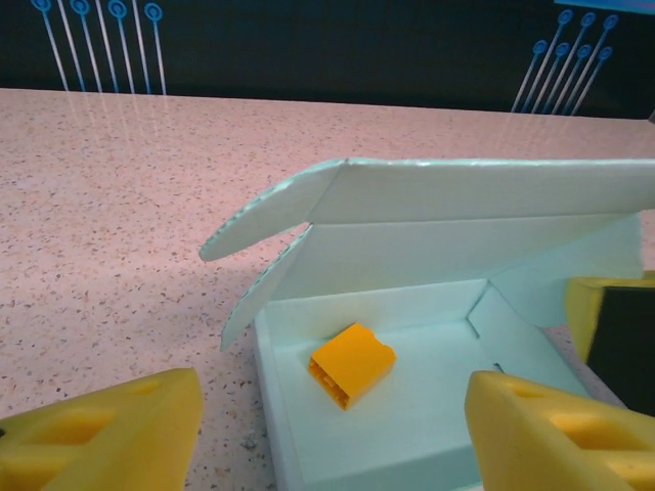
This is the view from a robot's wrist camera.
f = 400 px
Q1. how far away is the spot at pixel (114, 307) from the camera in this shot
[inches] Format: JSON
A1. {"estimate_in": 9.7}

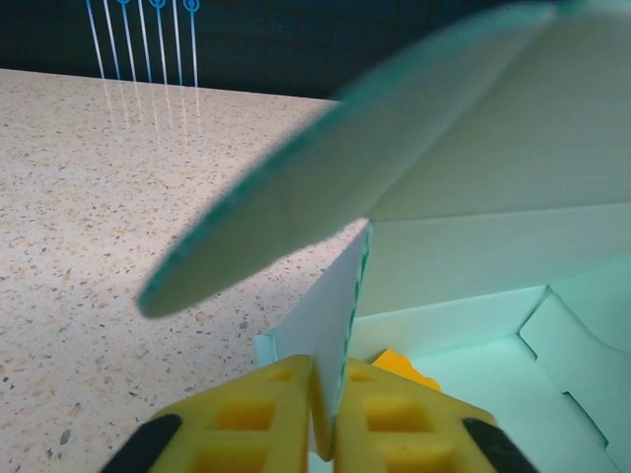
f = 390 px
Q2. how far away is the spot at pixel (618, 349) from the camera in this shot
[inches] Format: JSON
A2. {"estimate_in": 6.4}

